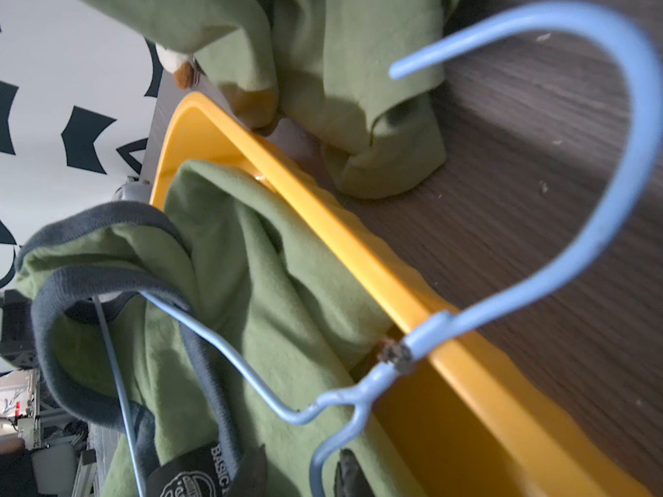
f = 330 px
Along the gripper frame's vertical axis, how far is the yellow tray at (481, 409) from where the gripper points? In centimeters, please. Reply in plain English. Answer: Offset is 3.6 centimetres up.
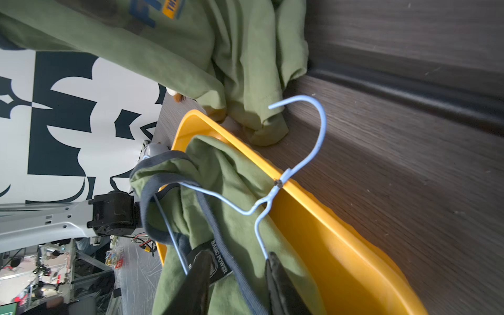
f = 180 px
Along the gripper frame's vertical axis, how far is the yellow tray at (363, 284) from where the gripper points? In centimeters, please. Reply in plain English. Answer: Offset is 7.3 centimetres down.
